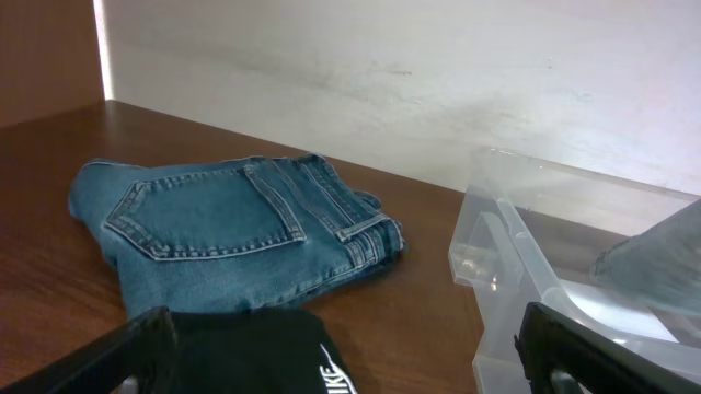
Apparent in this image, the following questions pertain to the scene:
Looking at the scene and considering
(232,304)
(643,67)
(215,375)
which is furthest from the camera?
(643,67)

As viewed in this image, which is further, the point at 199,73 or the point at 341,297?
the point at 199,73

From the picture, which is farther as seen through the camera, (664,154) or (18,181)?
(664,154)

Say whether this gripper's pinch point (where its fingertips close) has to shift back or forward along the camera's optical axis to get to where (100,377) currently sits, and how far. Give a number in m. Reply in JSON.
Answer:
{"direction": "back", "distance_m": 0.028}

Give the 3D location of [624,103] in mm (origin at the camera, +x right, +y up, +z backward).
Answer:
(401, 140, -517)

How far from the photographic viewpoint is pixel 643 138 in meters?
0.533

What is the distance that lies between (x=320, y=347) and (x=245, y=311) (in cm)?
6.4

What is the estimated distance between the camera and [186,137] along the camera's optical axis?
0.598 m

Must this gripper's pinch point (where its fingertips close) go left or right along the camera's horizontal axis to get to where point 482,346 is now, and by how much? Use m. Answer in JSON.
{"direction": "right", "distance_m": 0.114}

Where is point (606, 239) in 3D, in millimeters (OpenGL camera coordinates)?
(309, -50, -429)

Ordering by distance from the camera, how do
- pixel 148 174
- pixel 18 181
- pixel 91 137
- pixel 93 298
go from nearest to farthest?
pixel 93 298 < pixel 148 174 < pixel 18 181 < pixel 91 137

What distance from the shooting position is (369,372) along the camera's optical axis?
0.282m

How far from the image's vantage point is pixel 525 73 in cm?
52.5

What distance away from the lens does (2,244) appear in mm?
326

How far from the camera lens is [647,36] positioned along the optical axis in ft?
1.569

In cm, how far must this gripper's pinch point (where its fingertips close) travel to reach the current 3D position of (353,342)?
22.9

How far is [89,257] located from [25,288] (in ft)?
0.163

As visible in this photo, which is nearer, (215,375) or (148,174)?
(215,375)

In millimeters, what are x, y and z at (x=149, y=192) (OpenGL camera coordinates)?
(-189, 6, -330)

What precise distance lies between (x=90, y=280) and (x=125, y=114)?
427 millimetres

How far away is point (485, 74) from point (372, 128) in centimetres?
19.3

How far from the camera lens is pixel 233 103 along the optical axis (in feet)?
2.080

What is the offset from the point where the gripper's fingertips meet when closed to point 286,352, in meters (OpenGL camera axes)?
(-0.045, -0.074, -0.152)

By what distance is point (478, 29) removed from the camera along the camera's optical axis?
0.512 metres

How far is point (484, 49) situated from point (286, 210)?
0.387 metres

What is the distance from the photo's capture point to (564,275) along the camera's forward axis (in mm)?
446

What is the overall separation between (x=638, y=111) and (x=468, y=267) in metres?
0.372
